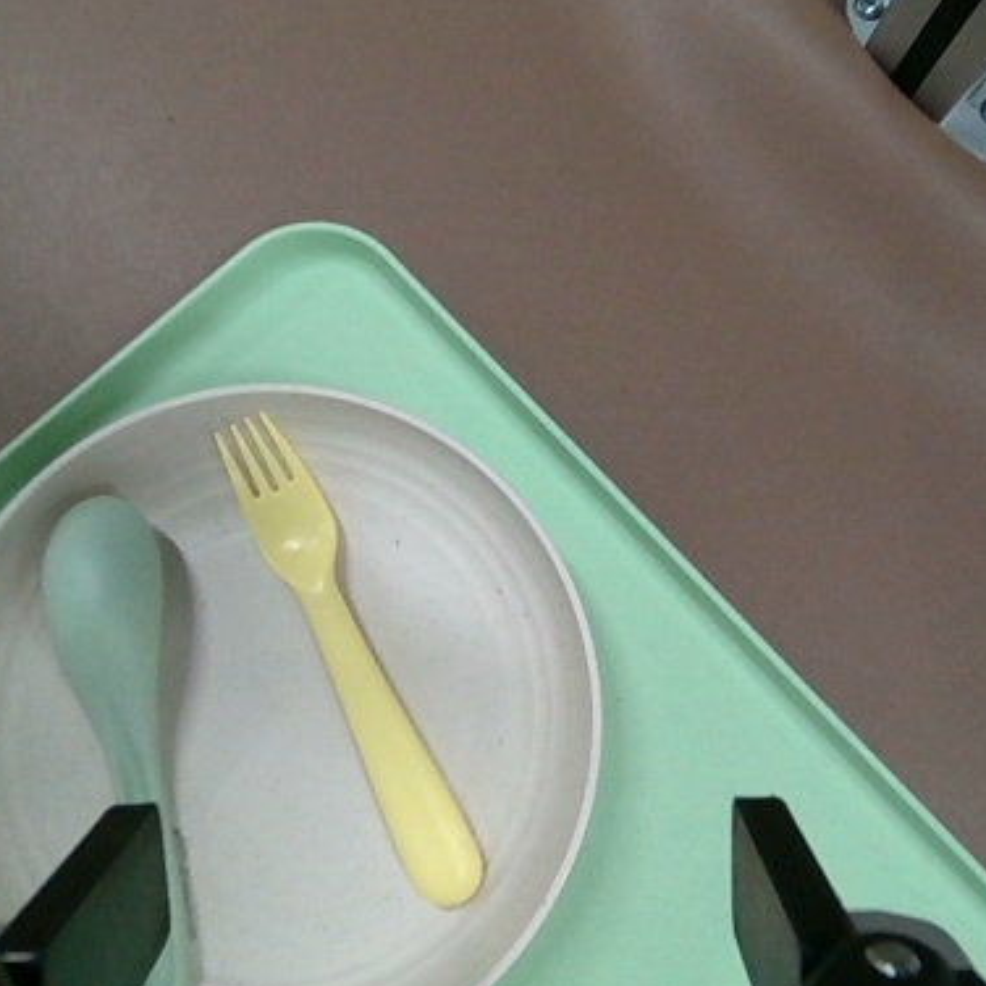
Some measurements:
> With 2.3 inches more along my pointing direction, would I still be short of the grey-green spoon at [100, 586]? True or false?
true
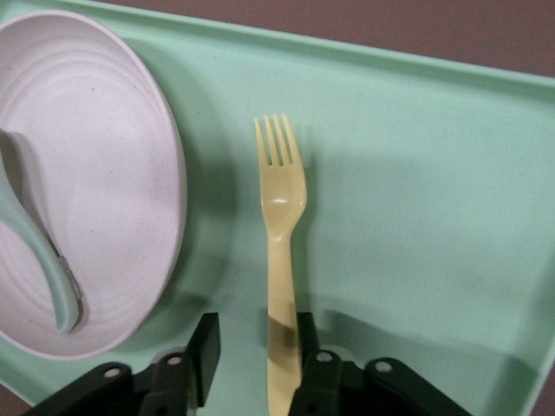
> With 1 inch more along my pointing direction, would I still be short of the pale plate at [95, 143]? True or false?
true
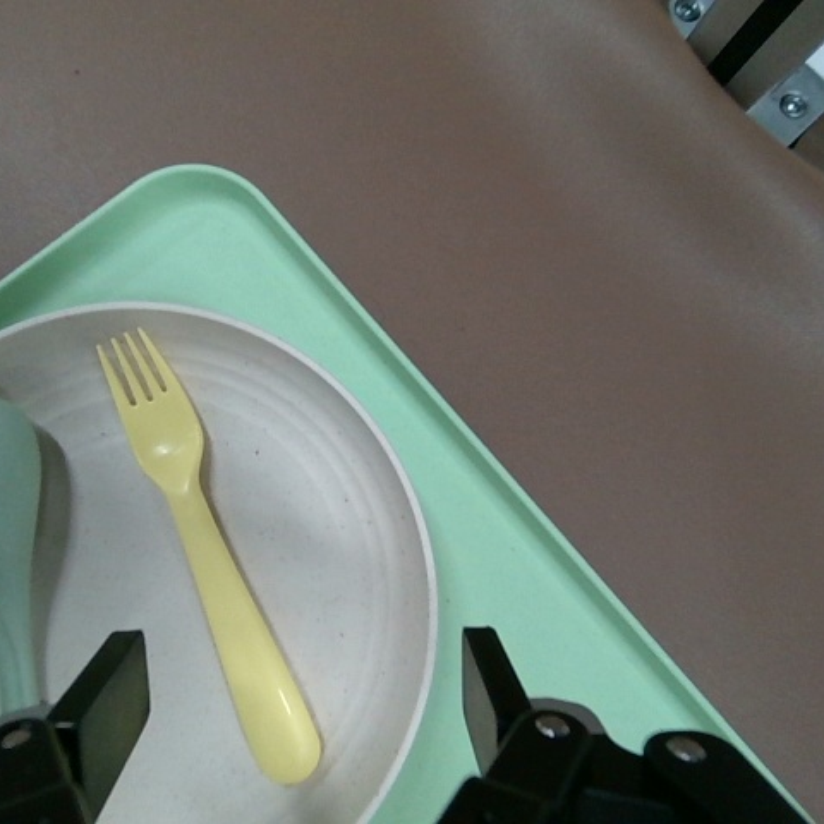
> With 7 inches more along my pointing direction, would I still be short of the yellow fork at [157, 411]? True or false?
false
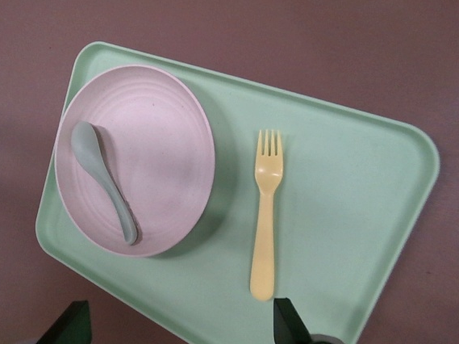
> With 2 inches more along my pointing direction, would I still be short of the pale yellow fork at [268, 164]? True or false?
true
